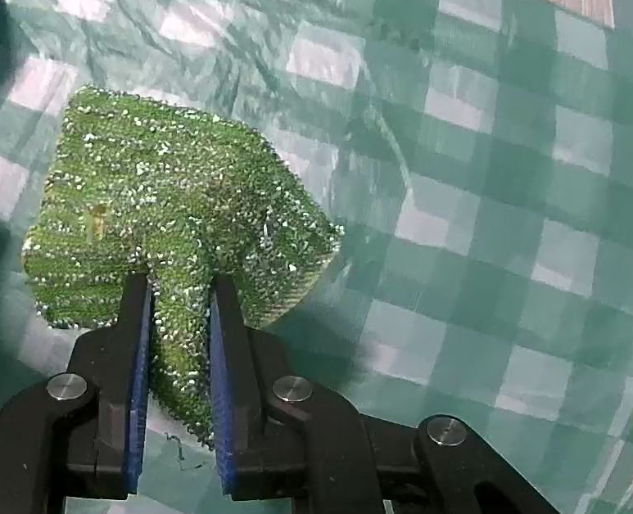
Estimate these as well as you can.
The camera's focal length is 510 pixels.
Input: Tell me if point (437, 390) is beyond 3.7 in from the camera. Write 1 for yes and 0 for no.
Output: 1
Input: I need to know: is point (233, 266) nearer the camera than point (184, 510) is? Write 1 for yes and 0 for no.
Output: 1
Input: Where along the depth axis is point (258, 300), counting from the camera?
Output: 5 in
